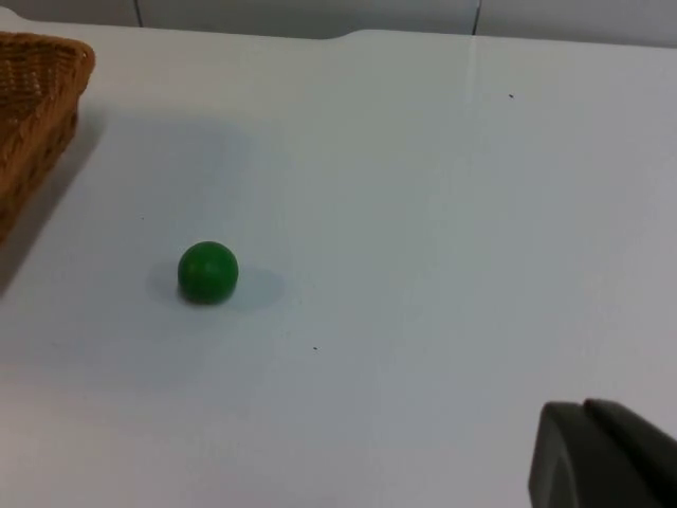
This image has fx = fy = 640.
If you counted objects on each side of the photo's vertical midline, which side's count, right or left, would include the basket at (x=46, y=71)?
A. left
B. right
A

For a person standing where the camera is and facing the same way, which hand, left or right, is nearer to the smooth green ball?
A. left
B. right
A

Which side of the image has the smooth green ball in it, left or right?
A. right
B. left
B

